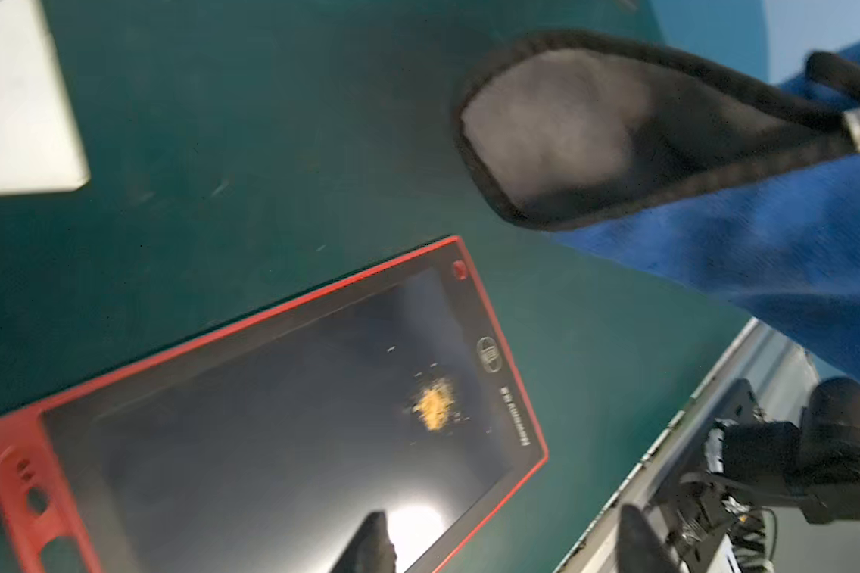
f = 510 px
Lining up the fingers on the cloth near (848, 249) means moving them 11.2 centimeters to the right and 0.8 centimeters up.
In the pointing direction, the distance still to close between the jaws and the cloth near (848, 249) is 8.2 centimeters.
